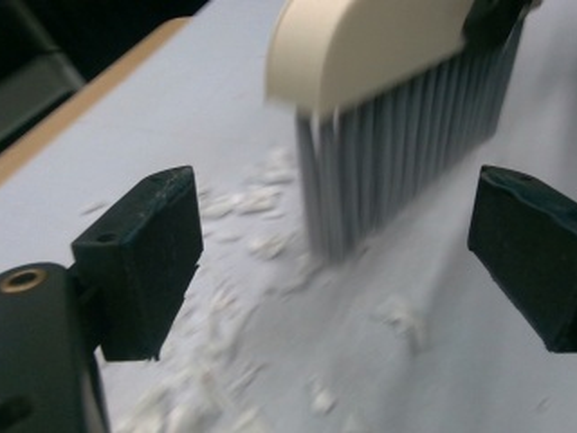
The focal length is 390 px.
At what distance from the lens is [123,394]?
215 mm

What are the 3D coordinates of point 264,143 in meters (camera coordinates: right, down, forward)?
(-0.020, -0.061, 0.327)

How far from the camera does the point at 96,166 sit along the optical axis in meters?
0.371

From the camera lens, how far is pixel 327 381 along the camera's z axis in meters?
0.189

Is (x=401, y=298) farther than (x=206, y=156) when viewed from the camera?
No

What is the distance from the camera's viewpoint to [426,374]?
7.03 inches

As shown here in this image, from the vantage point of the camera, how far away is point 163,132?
381mm

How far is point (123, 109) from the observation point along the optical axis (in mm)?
434

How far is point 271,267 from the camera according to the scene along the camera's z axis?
24.3 centimetres

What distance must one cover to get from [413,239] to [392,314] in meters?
0.051

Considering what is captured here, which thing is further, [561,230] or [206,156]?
[206,156]

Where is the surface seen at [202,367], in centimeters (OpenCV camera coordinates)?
(-4.5, 8.0, 21.0)

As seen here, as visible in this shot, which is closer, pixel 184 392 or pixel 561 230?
pixel 561 230

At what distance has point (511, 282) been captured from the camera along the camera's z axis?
0.079 meters

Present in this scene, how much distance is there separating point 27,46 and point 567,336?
197.8 centimetres

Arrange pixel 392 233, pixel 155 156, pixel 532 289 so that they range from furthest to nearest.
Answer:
1. pixel 155 156
2. pixel 392 233
3. pixel 532 289

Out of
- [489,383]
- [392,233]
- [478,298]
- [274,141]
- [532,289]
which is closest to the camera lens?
[532,289]

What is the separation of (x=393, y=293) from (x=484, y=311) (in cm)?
4.6

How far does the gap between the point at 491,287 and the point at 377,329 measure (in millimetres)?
63

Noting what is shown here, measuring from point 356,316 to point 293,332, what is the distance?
0.035 metres

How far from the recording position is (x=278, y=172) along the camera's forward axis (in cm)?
29.8

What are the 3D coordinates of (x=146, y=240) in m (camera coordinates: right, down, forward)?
(-0.027, 0.005, 0.078)

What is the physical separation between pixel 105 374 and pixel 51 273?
0.182 meters
